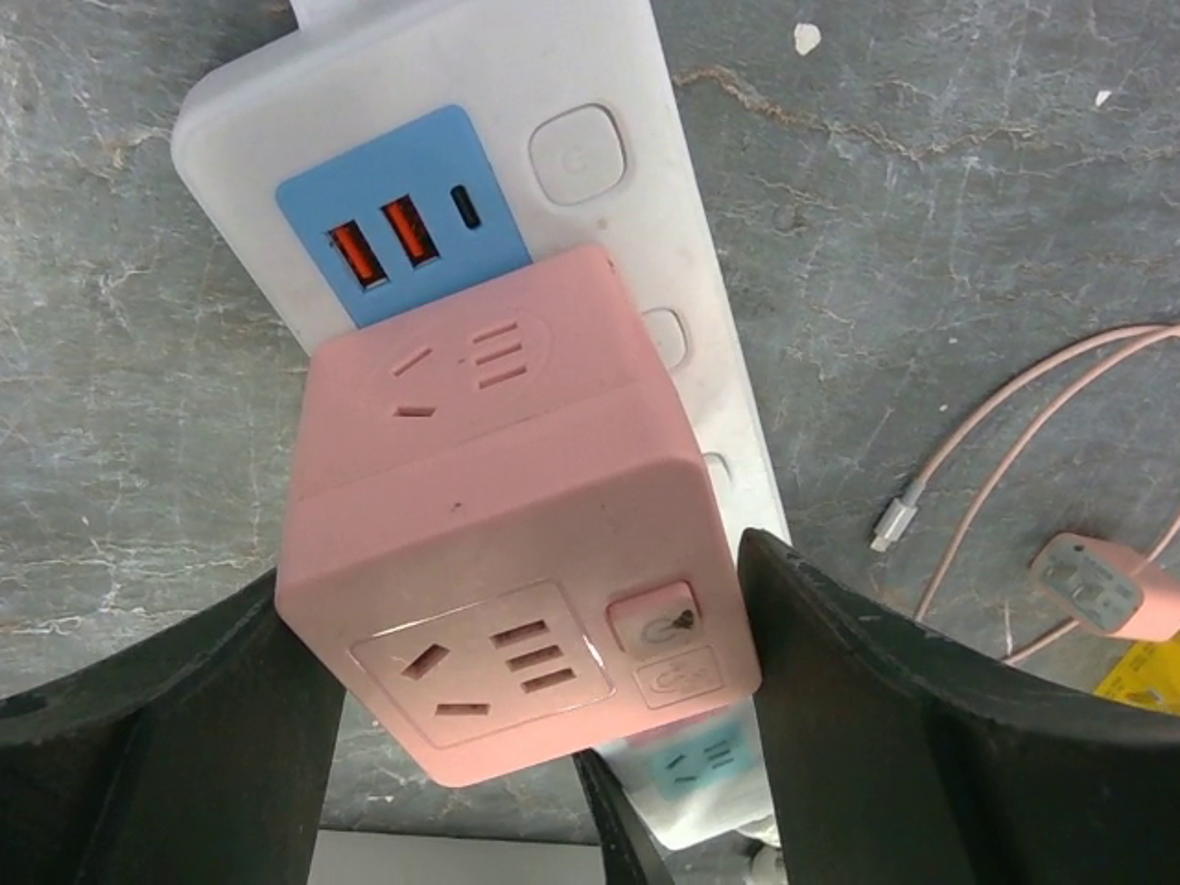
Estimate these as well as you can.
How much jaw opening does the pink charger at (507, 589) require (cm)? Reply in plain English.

The span of the pink charger at (507, 589) from edge to edge is 5.8 cm.

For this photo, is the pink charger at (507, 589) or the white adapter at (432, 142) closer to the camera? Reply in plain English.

Of the white adapter at (432, 142) and the pink charger at (507, 589), the one nearer the lens is the pink charger.

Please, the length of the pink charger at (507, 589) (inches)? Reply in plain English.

The overall length of the pink charger at (507, 589) works out to 3.2 in.

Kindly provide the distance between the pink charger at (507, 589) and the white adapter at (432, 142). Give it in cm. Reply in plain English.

The vector from the pink charger at (507, 589) to the white adapter at (432, 142) has a length of 7.6 cm.

